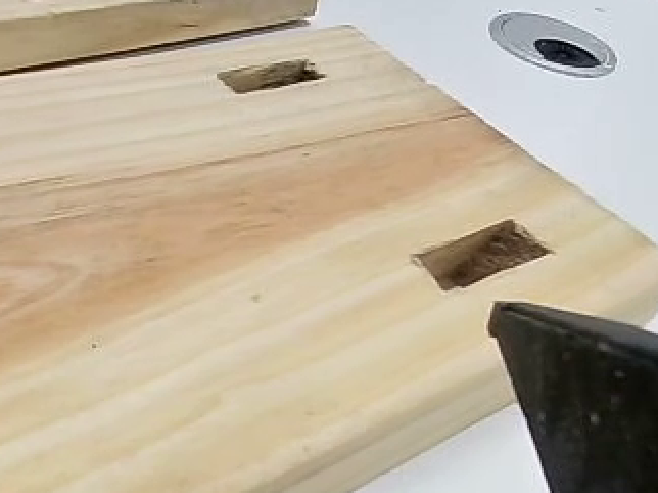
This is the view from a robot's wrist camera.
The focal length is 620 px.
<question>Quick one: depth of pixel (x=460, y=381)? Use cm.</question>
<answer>13cm.</answer>
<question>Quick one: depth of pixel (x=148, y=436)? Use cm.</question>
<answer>10cm.</answer>
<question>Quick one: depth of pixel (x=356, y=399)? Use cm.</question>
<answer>12cm.</answer>
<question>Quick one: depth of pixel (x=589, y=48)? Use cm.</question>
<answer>32cm.</answer>
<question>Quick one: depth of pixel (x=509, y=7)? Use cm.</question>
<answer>34cm.</answer>
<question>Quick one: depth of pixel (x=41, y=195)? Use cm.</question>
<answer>14cm.</answer>
